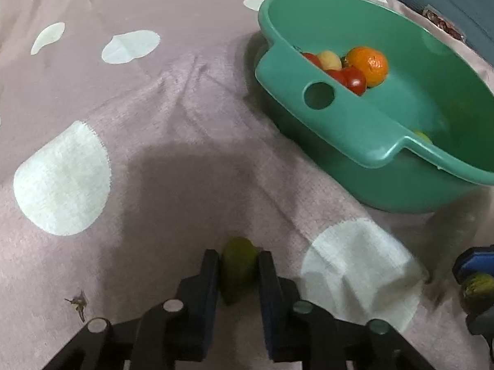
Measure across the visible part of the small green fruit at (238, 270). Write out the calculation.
True size ≈ 3.3 cm
Edge pixels: (236, 302), (241, 236)
Apparent size = √((241 - 236)² + (302 - 236)²) = 66 px
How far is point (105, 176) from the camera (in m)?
0.137
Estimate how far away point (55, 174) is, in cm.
11.9
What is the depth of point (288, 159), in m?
0.123
